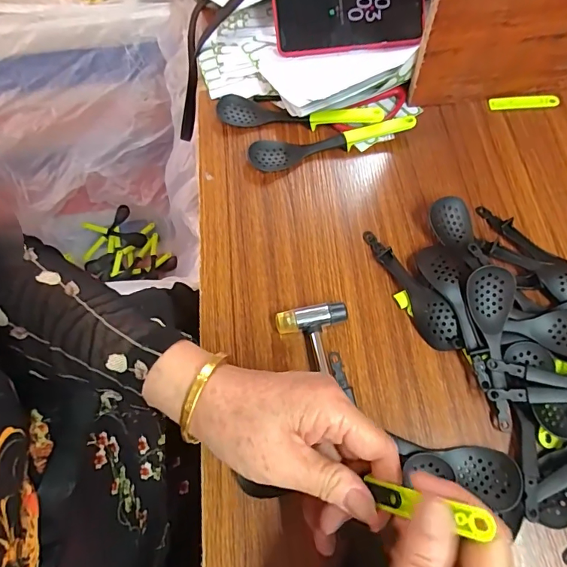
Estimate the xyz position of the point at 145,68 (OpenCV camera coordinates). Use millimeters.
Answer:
(-291, -460, 898)

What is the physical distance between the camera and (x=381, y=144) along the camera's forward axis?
0.458 metres

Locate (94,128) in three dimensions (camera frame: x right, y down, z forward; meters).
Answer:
(-0.420, -0.349, 0.955)

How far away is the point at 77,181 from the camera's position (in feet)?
3.159

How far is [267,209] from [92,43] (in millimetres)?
729

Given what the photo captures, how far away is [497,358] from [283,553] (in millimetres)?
221

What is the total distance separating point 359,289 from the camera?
1.273 feet

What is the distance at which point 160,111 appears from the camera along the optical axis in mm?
896

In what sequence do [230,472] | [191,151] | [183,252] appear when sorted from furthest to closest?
[183,252]
[191,151]
[230,472]

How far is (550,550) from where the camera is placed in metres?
0.311

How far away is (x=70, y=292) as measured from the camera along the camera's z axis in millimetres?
305

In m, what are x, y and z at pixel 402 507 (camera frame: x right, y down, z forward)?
(0.067, 0.124, 0.240)

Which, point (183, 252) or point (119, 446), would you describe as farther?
point (183, 252)

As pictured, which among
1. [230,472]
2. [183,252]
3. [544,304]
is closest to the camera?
[230,472]

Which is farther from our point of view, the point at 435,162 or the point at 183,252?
the point at 183,252

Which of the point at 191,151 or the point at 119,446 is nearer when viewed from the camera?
the point at 119,446

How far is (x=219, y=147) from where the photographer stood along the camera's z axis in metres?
0.459

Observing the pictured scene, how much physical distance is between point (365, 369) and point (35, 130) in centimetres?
94.3

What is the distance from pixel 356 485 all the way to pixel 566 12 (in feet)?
1.481

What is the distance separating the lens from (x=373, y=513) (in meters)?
0.247

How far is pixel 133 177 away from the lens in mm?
1018

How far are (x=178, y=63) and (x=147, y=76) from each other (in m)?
0.185

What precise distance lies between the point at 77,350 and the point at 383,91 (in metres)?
0.381
